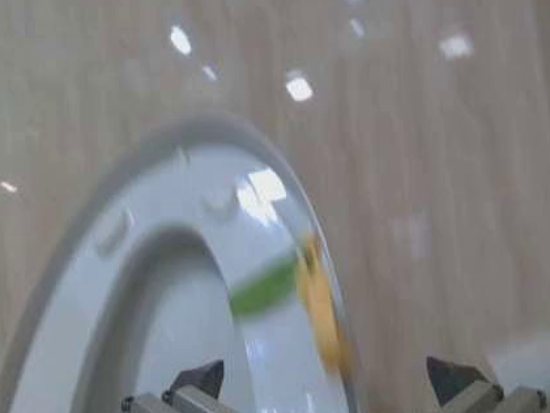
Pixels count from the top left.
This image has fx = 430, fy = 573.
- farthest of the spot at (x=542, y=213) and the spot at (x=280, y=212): The spot at (x=542, y=213)
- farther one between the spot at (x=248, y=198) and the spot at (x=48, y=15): The spot at (x=48, y=15)
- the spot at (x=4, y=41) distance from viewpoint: 92.3 cm
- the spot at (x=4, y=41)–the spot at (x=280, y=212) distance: 79.3 cm
